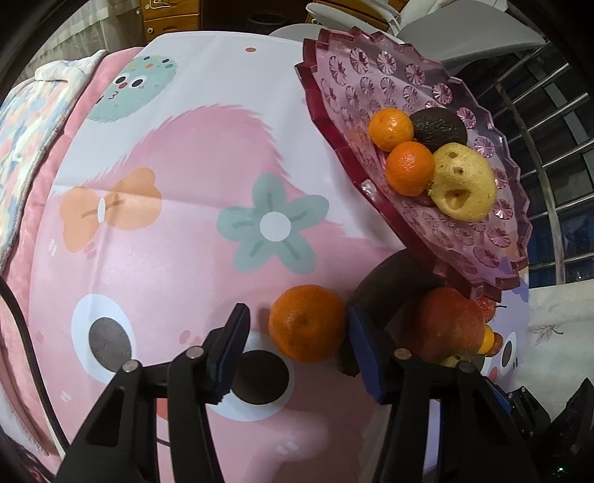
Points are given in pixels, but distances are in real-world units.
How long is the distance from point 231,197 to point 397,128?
5.59 inches

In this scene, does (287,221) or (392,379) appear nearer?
(392,379)

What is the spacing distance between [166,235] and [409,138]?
20.1 cm

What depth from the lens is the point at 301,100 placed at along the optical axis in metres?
0.183

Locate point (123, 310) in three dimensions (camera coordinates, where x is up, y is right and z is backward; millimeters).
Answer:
(-40, -119, -121)

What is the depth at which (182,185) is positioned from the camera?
0.145m

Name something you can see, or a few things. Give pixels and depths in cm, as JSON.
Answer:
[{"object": "tangerine", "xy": [307, 323], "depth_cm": 11.5}]

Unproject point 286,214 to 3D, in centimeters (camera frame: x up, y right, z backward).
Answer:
(2.7, -0.7, -15.9)

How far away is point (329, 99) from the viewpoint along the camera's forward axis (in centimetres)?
13.3

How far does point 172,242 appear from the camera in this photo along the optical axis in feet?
0.452

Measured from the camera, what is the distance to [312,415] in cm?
13.7

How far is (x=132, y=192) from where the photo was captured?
0.444 feet

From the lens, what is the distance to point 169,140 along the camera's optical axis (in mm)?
148

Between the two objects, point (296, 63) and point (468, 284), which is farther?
point (296, 63)

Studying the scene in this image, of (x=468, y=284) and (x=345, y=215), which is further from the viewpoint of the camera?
(x=345, y=215)

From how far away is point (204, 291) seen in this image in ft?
0.451

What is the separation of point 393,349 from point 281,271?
0.296 feet

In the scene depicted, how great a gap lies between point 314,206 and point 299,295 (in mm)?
72
